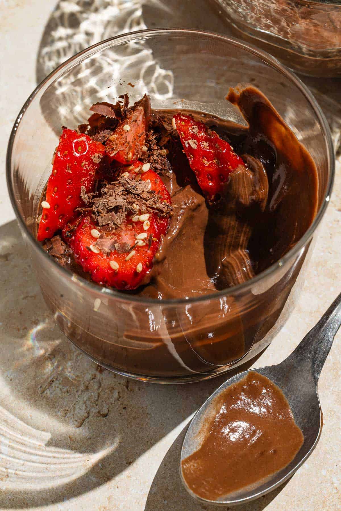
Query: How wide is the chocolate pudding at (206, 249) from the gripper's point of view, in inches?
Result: 3.1 in.
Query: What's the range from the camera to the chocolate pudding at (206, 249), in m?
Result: 0.212 m.
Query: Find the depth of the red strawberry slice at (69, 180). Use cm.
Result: 21.2 cm.
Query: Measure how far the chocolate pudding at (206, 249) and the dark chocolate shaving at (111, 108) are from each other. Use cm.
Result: 5.1 cm.
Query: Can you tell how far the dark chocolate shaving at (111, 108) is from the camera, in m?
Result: 0.226 m.
